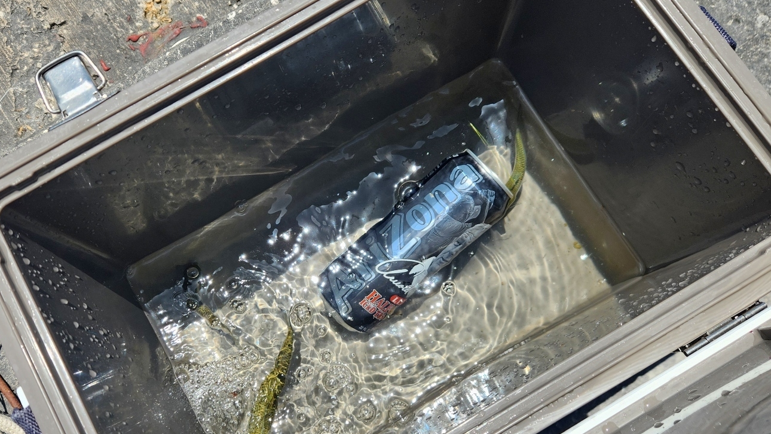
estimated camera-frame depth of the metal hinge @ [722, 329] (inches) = 15.5
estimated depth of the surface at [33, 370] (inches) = 14.9
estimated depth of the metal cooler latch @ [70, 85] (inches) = 16.3
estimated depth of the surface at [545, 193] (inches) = 22.5
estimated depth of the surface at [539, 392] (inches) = 15.2
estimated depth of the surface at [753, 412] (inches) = 15.0
